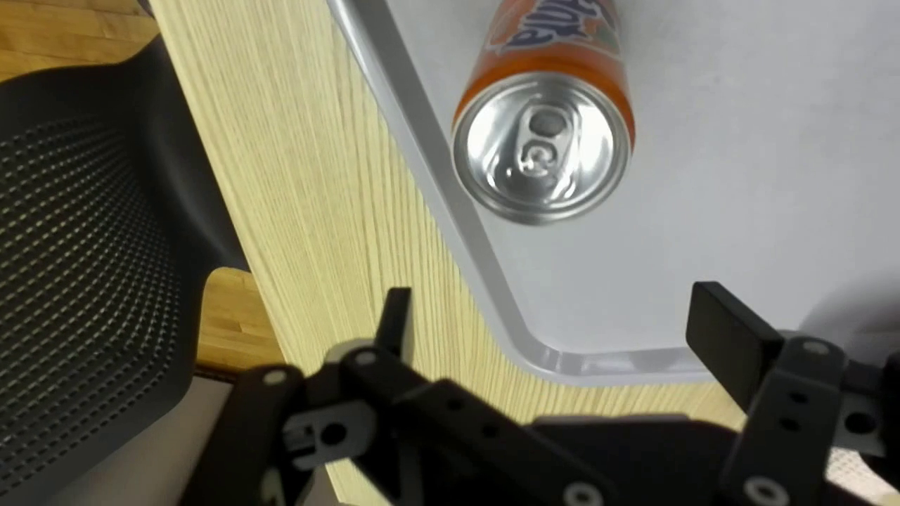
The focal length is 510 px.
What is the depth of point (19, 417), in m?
0.541
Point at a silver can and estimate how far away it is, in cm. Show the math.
Location: (542, 139)
Edge pixels: (456, 167), (626, 125)
Apparent size = √((626 − 456)² + (167 − 125)²) = 175 px
Physical size ≈ 5.3 cm
Depth = focal length × physical size ÷ apparent size = 510 × 5.3 ÷ 175 = 15.4 cm
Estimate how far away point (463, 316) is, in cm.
37.6
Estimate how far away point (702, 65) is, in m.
0.228
